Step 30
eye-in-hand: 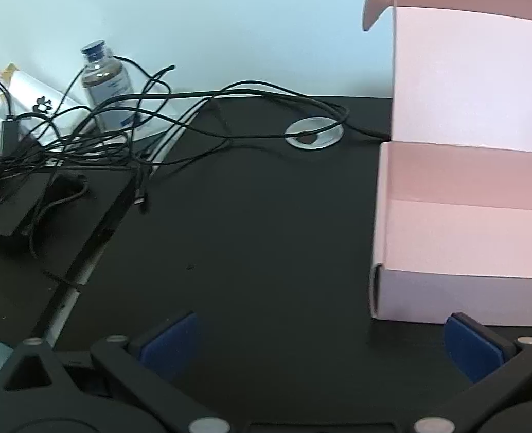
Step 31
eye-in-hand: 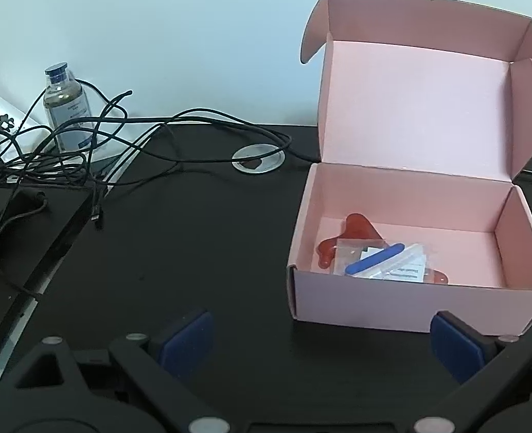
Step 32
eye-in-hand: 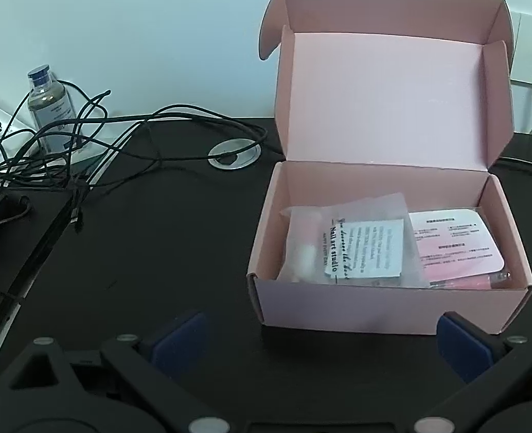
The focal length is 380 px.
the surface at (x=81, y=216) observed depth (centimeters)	38.1
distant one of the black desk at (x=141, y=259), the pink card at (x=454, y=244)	black desk
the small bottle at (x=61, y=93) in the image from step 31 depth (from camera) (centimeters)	49.9
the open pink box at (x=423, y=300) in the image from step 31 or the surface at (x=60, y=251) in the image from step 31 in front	open pink box at (x=423, y=300) in the image from step 31
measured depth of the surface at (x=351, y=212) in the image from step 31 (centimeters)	33.1
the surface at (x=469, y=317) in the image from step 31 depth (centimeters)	22.4
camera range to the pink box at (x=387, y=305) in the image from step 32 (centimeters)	22.1
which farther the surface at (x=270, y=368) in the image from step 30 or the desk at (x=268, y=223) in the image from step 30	desk at (x=268, y=223) in the image from step 30
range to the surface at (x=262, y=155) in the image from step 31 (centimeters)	40.5
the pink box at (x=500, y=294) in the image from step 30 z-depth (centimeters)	18.2
